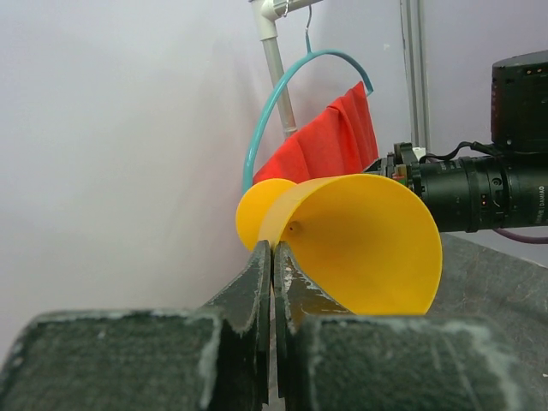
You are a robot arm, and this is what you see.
1. How far is the open bowl seen at (368, 244) from where the picture was taken, in cm? Round it.
19 cm.
2. Which is nearer to the camera, would you say: pixel (118, 288) or pixel (489, 35)?
Pixel (118, 288).
3. Looking at this photo, what's the depth of pixel (34, 312), in cm? Round it.
47 cm.
4. Along the viewing direction, how far away is pixel (11, 247), in cm? Round it.
44 cm.
5. Pixel (379, 99) is further than pixel (62, 279) by how much, in cm? Round it.
25 cm.
6. For this image, determine the depth of pixel (342, 294). Answer in cm. Round it.
19 cm.
7. Measure how far the open bowl seen at (368, 244) and pixel (379, 99) are from each other. Answer in cm. Round it.
62 cm.
